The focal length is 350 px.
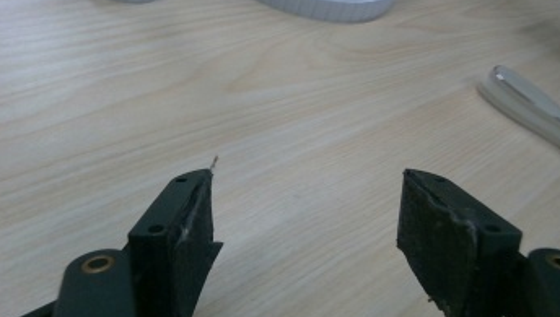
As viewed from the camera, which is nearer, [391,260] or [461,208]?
[461,208]

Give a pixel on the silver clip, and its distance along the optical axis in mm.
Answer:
[534, 112], 229 mm

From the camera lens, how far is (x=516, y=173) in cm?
20.9

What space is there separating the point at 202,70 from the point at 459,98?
0.559ft

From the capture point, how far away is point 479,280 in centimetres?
6.9

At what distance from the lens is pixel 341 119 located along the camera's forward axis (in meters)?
0.20

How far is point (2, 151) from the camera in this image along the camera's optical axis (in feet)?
0.44

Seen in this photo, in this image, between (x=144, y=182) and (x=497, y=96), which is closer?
(x=144, y=182)

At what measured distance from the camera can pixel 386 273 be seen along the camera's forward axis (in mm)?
146

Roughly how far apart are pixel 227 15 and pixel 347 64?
0.08m

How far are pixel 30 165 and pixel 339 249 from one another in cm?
12.7

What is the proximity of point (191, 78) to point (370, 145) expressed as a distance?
0.10 m

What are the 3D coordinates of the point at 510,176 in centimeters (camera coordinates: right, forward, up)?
(13.5, 20.6, -1.1)

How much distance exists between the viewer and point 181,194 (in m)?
0.08

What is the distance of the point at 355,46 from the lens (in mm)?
243

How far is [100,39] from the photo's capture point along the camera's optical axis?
0.610ft

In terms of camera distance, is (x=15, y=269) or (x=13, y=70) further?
(x=13, y=70)

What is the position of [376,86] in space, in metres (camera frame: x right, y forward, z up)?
(0.061, 0.222, 0.045)
